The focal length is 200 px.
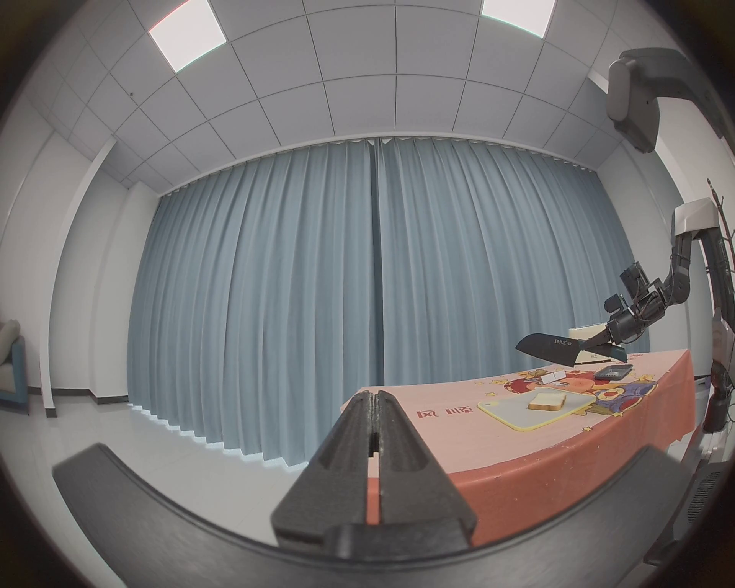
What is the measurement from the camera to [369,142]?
172.5 centimetres

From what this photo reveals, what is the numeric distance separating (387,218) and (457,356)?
1.09 meters

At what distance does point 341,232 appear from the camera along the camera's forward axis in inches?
56.58

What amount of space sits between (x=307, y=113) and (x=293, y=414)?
2.50 meters

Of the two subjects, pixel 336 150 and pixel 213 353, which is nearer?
pixel 213 353

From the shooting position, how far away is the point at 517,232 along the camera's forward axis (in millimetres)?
1364

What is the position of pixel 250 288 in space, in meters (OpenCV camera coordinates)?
(-0.891, -0.025, 1.409)

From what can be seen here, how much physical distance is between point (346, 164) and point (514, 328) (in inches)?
76.16

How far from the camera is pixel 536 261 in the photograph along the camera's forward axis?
1.29m

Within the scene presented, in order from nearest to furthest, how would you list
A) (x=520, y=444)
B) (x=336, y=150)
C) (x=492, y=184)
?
1. (x=520, y=444)
2. (x=492, y=184)
3. (x=336, y=150)

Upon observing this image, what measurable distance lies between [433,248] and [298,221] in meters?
1.05

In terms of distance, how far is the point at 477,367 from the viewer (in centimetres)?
114.6

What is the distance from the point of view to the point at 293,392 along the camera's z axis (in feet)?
4.02

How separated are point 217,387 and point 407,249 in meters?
1.80

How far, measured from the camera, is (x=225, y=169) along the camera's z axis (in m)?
1.80

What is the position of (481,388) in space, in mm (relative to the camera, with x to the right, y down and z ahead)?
(387, 328, 578)

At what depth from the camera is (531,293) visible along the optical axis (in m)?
1.25

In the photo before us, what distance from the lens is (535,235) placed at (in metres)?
1.35

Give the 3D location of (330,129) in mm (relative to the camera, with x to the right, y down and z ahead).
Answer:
(-359, -1604, 1613)

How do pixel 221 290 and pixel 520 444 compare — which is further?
pixel 221 290

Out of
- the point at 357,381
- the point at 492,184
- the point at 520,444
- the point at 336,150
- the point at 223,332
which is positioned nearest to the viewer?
the point at 520,444

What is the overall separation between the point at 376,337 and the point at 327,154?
1723 millimetres
